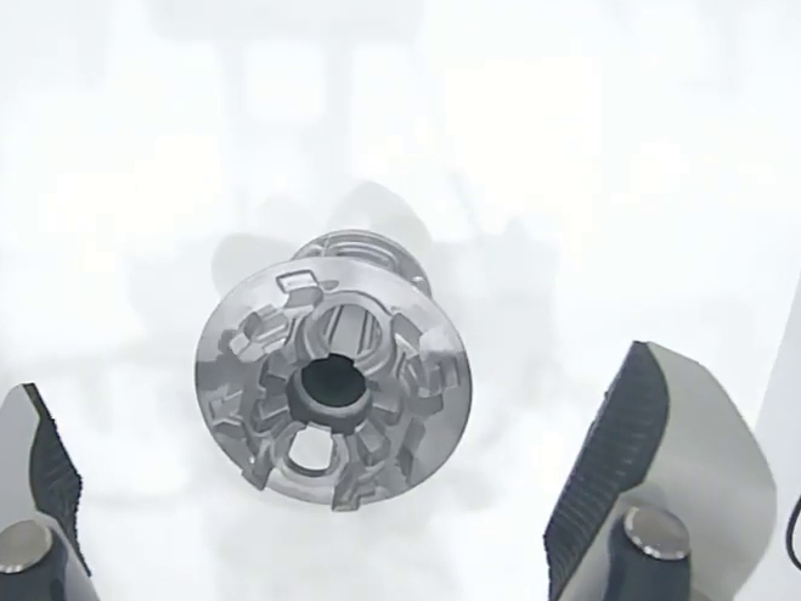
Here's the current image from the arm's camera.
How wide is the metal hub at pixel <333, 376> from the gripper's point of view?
The real width of the metal hub at pixel <333, 376> is roughly 52 mm.

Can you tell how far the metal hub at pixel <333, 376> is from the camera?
The depth of the metal hub at pixel <333, 376> is 122 mm.

